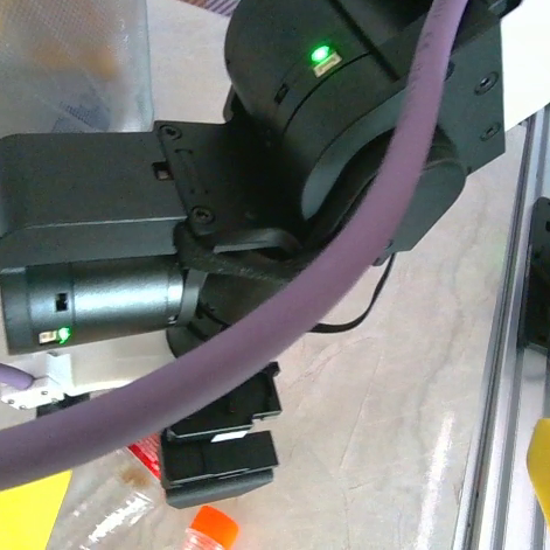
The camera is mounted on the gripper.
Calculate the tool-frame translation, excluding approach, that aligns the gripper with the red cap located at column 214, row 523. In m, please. 0.053 m to the left, then 0.204 m down
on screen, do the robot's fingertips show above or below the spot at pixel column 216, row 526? above
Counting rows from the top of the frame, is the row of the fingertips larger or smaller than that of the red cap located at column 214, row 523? smaller
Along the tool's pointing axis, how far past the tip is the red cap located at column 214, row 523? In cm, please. ~12.6 cm
